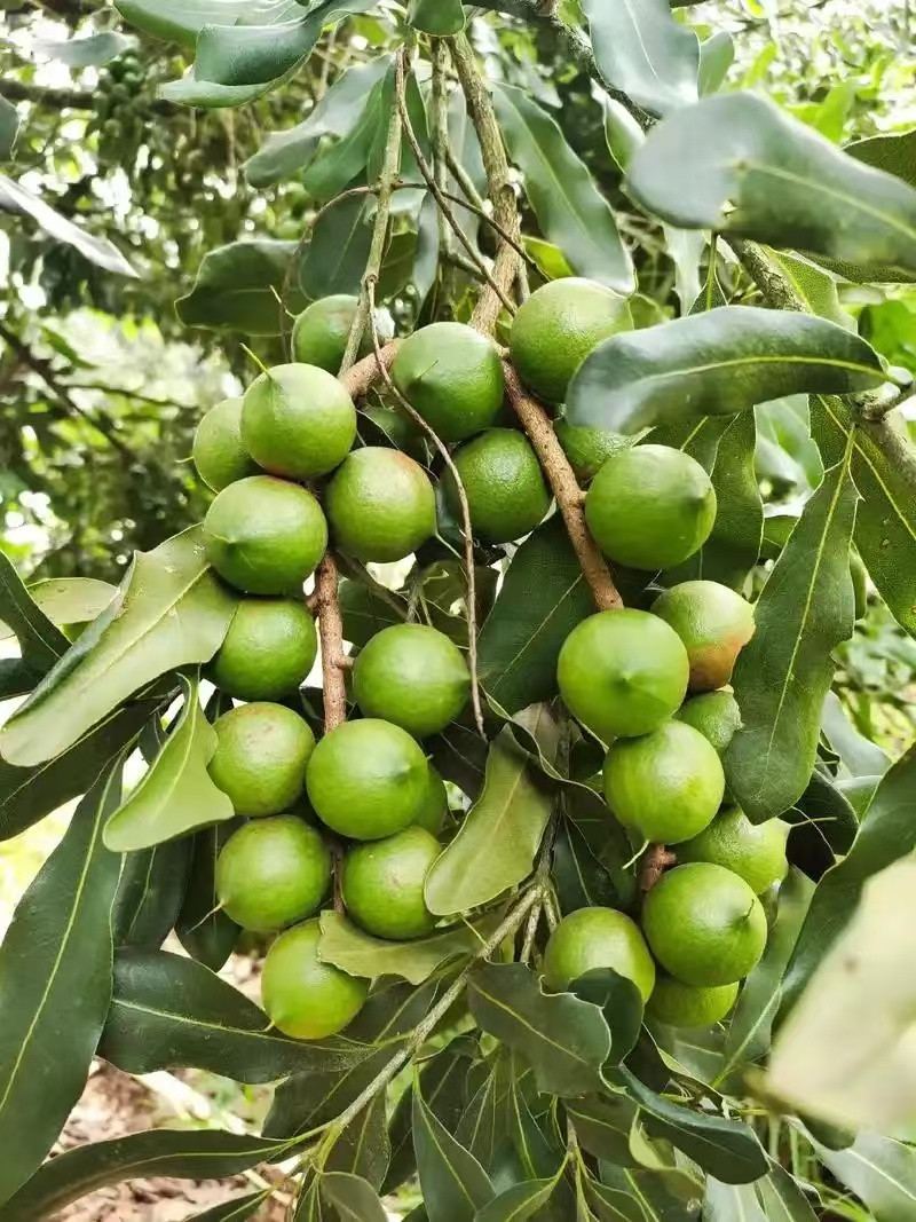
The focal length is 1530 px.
how wide the small green fruit located at (652,507) is in centimetres? Return JSON.
=> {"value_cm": 3.0}
How much does the drooping leaf located at (792,654) measure along its longest side in centimetres? Return JSON.
=> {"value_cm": 8.9}
